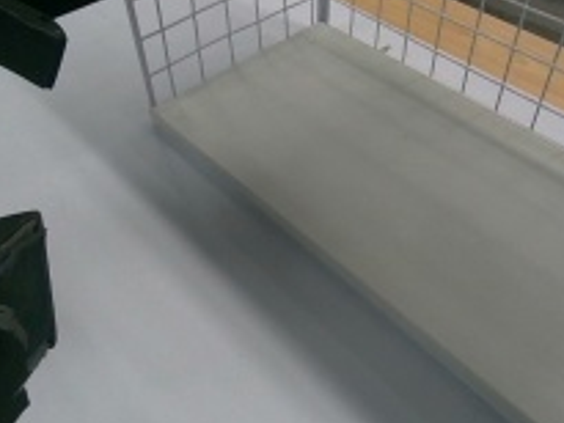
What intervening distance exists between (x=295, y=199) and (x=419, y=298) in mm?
86

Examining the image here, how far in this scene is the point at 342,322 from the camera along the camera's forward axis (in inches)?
11.36

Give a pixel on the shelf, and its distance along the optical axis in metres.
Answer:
(447, 210), 0.312 metres

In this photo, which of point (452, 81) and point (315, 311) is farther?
point (452, 81)

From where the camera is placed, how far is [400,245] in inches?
11.73

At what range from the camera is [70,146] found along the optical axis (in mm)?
382

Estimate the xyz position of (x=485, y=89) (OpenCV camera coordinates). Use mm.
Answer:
(137, -83, 400)

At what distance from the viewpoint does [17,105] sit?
0.410 metres

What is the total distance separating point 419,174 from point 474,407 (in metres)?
0.128

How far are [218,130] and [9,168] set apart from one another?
5.22 inches

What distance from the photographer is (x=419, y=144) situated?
34.7cm

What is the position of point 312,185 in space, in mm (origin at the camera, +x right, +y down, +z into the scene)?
(17, -14, 329)

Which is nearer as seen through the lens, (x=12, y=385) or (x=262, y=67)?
(x=12, y=385)

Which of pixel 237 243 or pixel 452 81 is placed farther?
pixel 452 81

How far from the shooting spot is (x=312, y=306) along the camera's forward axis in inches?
11.64

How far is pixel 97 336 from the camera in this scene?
0.948ft

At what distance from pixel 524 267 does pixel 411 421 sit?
9.3 cm

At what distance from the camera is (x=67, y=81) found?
0.427 m
